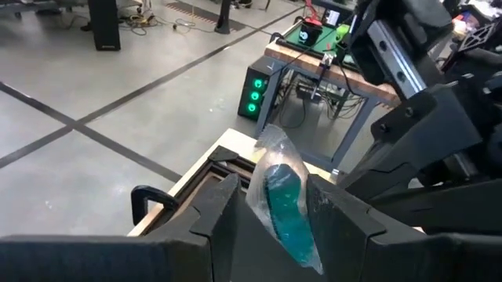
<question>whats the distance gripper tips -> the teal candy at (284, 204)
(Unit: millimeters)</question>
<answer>About 9 millimeters</answer>
